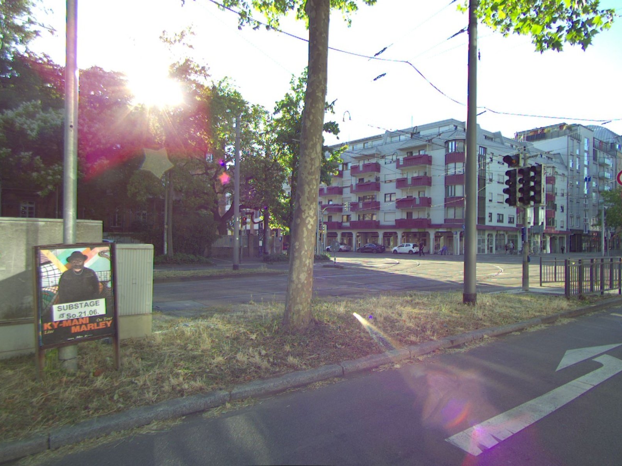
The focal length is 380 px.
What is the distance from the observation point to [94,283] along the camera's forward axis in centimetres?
350

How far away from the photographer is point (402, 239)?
60.4 meters

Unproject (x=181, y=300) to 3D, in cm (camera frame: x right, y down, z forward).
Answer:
(-308, 156, 897)

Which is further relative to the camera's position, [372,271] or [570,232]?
[570,232]

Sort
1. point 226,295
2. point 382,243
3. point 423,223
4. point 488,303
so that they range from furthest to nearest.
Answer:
point 382,243 → point 423,223 → point 226,295 → point 488,303

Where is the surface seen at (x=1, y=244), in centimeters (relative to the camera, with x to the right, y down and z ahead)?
(-333, 12, 396)

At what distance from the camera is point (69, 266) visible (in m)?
3.37

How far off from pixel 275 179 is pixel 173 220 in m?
7.73

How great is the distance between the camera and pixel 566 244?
80076mm

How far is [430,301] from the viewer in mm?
7953

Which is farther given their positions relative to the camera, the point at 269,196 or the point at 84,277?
the point at 269,196

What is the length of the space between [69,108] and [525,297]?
30.9 ft

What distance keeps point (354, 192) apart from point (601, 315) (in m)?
54.7

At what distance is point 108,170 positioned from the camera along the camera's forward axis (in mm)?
29622

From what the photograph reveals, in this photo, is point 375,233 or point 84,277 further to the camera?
point 375,233

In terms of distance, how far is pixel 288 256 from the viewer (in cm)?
516

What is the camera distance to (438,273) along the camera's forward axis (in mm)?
17283

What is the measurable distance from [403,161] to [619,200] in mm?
29904

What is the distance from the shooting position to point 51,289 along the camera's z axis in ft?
10.8

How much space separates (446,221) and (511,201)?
40190 millimetres

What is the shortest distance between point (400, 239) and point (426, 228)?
734cm

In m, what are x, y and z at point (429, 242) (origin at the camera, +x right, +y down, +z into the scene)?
(16.11, 1.30, 53.17)

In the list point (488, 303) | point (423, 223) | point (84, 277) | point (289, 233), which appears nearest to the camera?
point (84, 277)
